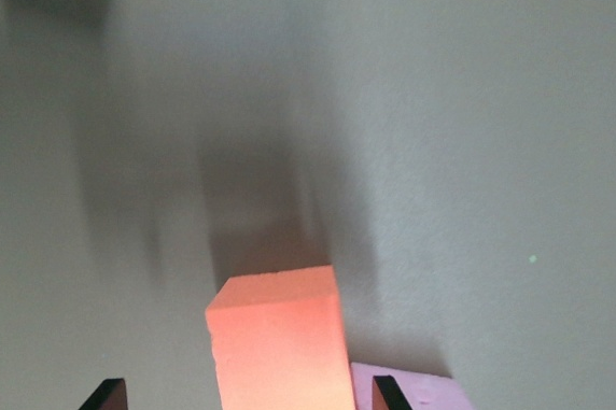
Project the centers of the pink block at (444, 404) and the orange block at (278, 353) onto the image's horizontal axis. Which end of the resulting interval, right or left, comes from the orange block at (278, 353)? left
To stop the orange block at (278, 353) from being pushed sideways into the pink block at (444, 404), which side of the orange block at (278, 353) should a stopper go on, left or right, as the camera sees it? right
